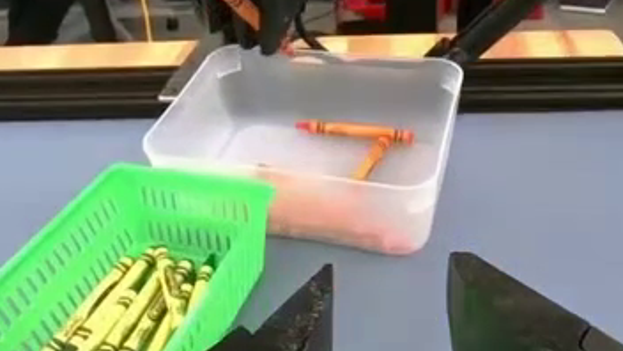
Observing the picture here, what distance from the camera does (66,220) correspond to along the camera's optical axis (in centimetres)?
31.7

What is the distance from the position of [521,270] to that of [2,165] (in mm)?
403

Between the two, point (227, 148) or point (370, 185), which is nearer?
point (370, 185)

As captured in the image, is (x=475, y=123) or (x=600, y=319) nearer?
(x=600, y=319)

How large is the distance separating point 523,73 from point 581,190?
0.145m

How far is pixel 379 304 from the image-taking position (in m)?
0.321

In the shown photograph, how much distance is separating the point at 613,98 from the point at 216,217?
323mm

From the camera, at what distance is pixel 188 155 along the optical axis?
0.400 meters

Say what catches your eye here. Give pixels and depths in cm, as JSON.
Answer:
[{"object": "green tray", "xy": [75, 286], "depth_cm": 32.3}]

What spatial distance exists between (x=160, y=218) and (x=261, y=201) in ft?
0.255

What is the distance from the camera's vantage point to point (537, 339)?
0.071 metres

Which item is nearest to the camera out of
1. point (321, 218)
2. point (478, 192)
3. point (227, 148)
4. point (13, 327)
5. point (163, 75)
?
point (13, 327)

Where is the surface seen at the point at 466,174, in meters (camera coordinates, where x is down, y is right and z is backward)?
(0.000, 0.110, -0.405)

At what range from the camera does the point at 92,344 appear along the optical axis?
0.992ft

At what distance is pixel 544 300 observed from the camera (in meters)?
0.084

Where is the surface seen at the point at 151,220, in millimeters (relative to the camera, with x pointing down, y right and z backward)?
(29, -101, -363)

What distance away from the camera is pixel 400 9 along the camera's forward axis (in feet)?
2.566

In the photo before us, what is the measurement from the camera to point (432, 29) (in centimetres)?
79.0
